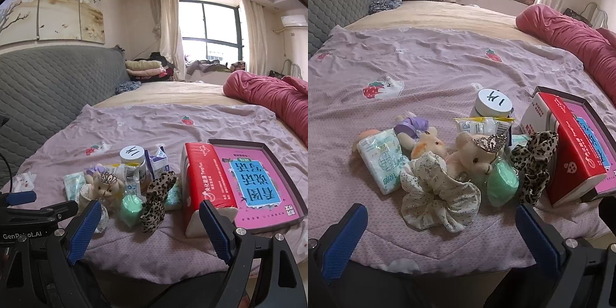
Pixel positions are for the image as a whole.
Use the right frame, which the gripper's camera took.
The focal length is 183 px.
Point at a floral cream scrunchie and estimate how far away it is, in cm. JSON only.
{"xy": [437, 198], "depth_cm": 20.9}
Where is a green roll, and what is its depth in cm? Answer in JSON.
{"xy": [502, 184], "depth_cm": 20.9}
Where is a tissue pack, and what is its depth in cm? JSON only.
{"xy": [383, 163], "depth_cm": 22.1}
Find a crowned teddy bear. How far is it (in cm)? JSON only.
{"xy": [474, 157], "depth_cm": 18.5}
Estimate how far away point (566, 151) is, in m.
0.22
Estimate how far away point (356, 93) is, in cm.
35.1
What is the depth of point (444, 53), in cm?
51.0
